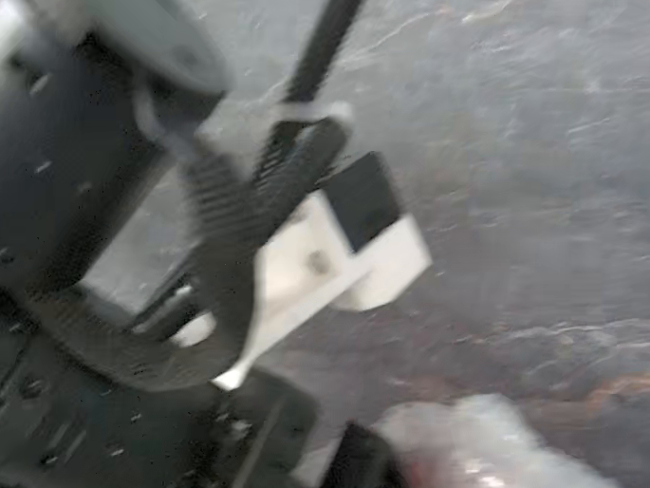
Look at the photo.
### Looking at this photo, would you say pixel (124,199) is nearer to the camera than pixel (491,274)? Yes or no?
Yes

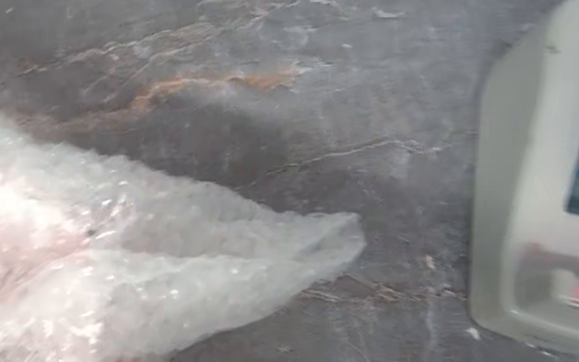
### Looking at this photo, would you say pixel (168,125) is nearer to the camera than pixel (577,275)? Yes or no?
No

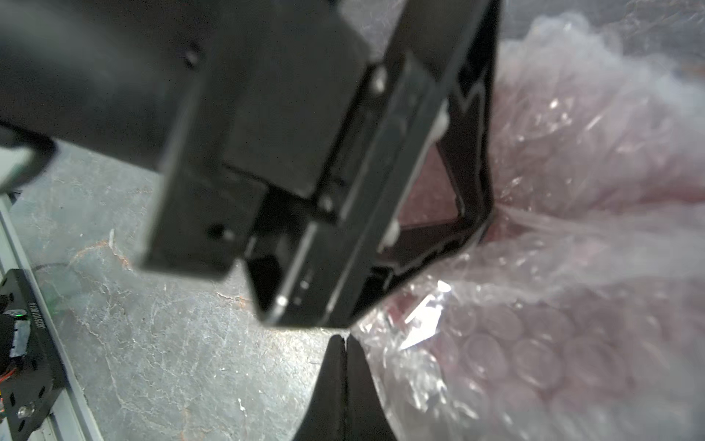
### Looking at this photo, would you say pixel (165,333) is nearer to the camera than pixel (118,189)? Yes or no?
Yes

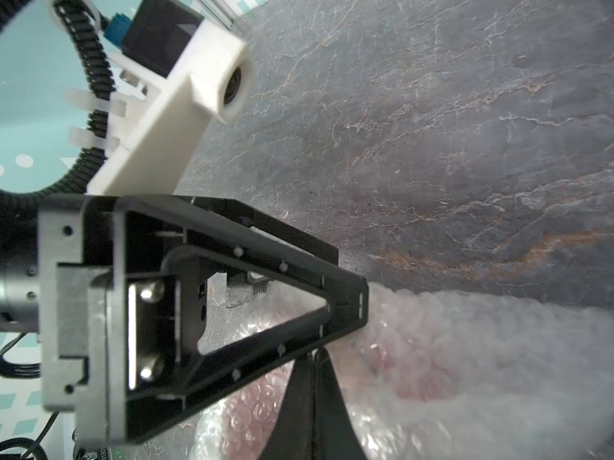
### Looking at this photo, would you say pixel (269,357) is nearer to the camera than pixel (155,60)? Yes or no?
Yes

